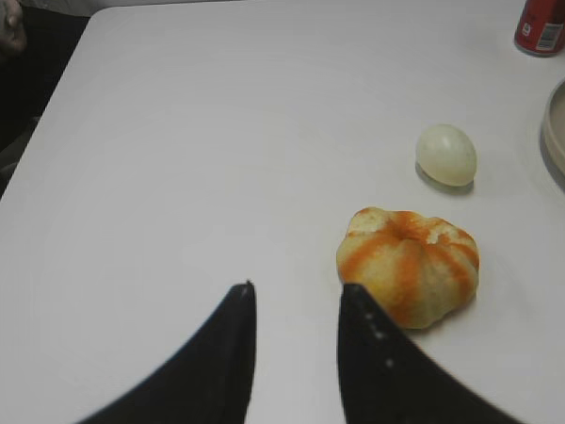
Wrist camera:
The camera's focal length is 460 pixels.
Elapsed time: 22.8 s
Check whether the distance from the camera to the red can @ column 548, row 16 is below 100 centimetres. Return a boolean. true
what is distance of the spot at column 261, row 86 to the camera
(in centimetres) 49.9
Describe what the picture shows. A white table holds a bread-like bun with orange-brown stripes, a pale egg-shaped object, a red can and part of a round object at the right edge, with dark gripper fingers in the foreground.
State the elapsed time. The elapsed time is 22.8 seconds.
Any idea how far the spot at column 17, row 133 is from the small pale ball @ column 445, row 154 in centimetres? 84.9
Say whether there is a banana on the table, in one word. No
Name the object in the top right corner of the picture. A red can
I want to know how far the spot at column 561, row 223 is from the red can @ column 548, row 16. (in centimetres) 23.1
